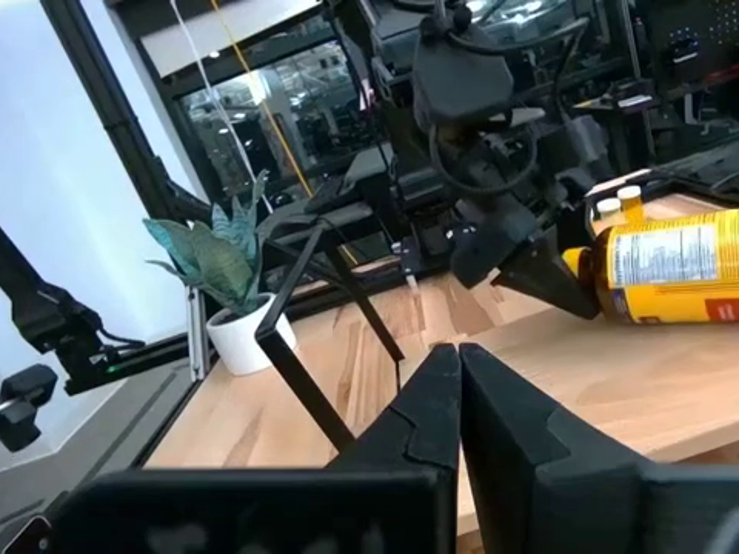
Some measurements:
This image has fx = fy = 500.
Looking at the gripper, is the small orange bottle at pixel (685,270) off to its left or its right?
right
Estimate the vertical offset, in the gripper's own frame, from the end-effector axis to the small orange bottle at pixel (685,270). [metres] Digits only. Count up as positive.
-0.053
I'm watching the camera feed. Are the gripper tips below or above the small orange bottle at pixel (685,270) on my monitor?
below
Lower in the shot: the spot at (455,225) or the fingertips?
the fingertips
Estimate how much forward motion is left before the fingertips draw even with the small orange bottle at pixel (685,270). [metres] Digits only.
0.206
